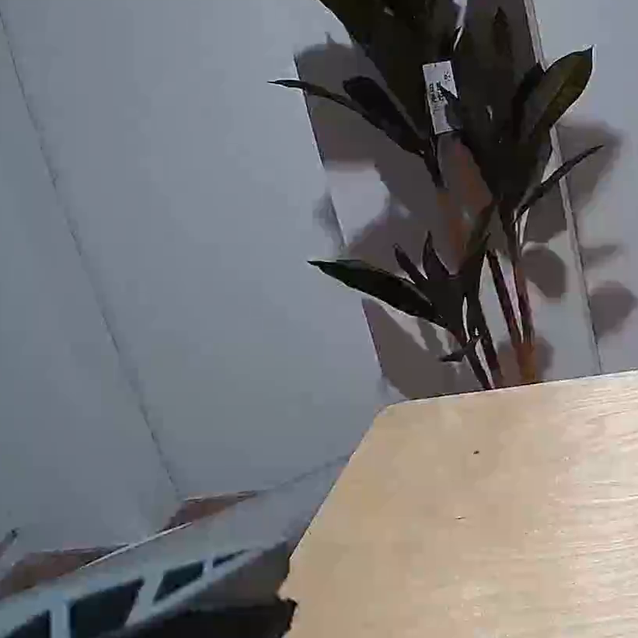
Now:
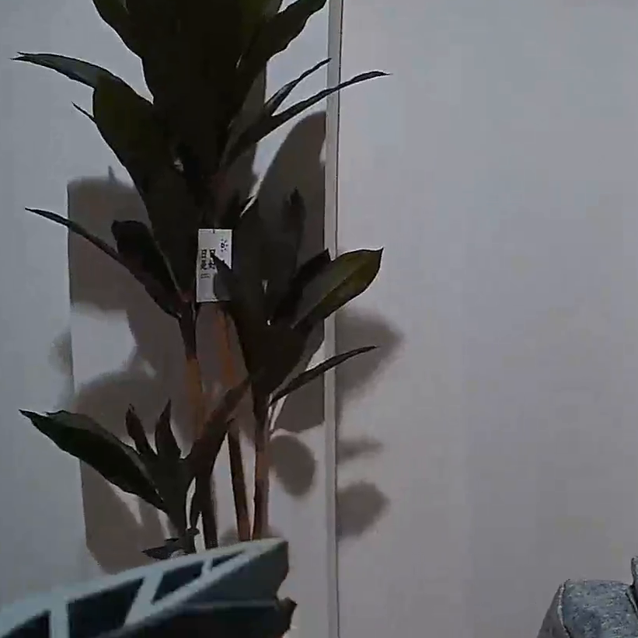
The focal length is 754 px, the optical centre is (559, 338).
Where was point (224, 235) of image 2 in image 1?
[445, 67]
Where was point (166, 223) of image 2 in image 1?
[392, 68]
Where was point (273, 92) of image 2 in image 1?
out of view
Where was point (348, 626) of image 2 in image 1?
hidden
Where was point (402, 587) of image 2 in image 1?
out of view
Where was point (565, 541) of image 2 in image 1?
out of view
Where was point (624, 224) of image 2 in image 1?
out of view
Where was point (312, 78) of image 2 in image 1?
out of view
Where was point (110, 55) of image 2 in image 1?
out of view
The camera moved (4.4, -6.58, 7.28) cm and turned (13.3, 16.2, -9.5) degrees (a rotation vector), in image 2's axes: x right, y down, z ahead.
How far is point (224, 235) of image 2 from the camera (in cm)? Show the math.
Same point in image 1: (445, 67)
Lens distortion: too large to triangulate
Estimated depth: about 127.5 cm
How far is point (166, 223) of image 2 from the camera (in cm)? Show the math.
Same point in image 1: (392, 68)
Lens distortion: too large to triangulate
Estimated depth: about 119.1 cm
